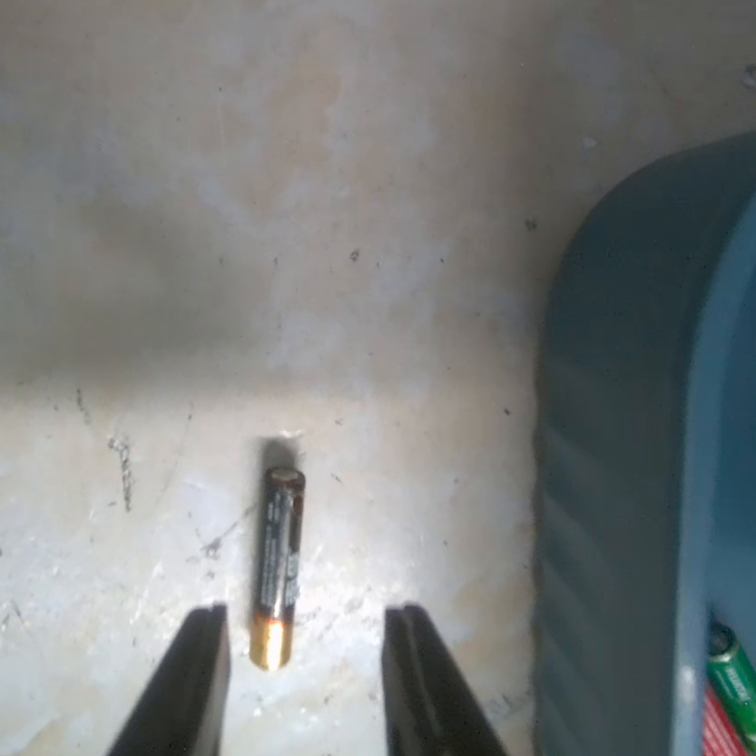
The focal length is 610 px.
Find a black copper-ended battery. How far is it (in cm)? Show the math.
Pixel: (285, 483)
Opposite edges: (269, 670), (286, 466)
Size in the image = √((286 - 269)² + (670 - 466)²) = 205 px
Physical size ≈ 4.5 cm
Distance = focal length × physical size / size in the image = 610 × 4.5 / 205 = 13.4 cm
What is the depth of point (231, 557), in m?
0.147
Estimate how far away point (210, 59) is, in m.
0.135
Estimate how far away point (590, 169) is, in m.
0.150
